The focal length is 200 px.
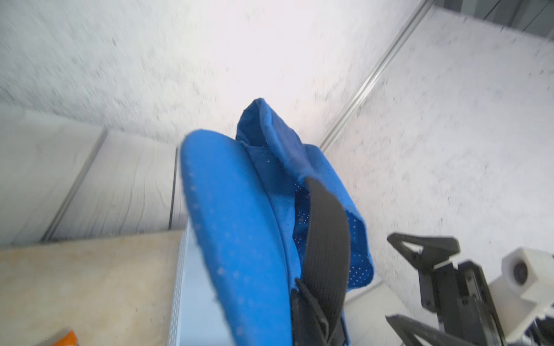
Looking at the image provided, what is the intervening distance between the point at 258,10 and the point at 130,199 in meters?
0.457

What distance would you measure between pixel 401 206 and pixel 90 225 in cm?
80.9

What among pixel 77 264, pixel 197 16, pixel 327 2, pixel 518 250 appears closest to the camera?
pixel 518 250

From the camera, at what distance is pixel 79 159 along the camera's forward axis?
1.174 feet

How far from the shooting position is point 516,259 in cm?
16.8

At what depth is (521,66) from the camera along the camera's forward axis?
1.645 feet

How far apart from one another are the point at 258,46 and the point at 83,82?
0.994 ft

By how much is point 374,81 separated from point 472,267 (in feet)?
2.091

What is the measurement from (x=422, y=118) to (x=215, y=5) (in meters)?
0.618

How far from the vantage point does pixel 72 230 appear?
1.344ft

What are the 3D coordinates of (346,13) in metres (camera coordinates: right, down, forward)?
(0.175, -0.372, 0.514)

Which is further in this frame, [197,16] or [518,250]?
[197,16]

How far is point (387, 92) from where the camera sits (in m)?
0.678

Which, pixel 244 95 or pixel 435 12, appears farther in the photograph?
pixel 435 12

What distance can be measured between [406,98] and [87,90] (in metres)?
0.781

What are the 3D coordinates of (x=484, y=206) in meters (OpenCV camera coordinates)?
(0.545, 0.081, 0.512)

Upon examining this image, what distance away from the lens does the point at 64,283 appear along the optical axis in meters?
0.351

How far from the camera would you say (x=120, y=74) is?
326 mm

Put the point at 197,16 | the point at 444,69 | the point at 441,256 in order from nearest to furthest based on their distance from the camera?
the point at 441,256 < the point at 197,16 < the point at 444,69

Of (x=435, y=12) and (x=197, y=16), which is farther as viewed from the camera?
(x=435, y=12)

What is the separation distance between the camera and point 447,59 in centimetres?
59.1

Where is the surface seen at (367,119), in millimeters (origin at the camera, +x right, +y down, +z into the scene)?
(321, -174, 709)

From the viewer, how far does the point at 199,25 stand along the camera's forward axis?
0.353 meters
